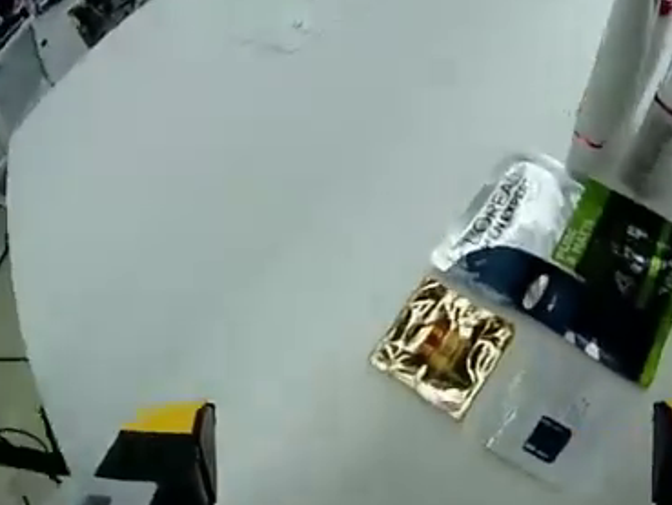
Does the gold sachet at (443, 343) lie farther from the camera than the round white table at (264, 161)?
No
From where this photo was taken, how far away is pixel (407, 79)?
31cm
Find the distance between the gold sachet at (443, 343) and the round white table at (264, 161).
20cm
distance pixel (661, 19) and pixel (317, 469)
34cm
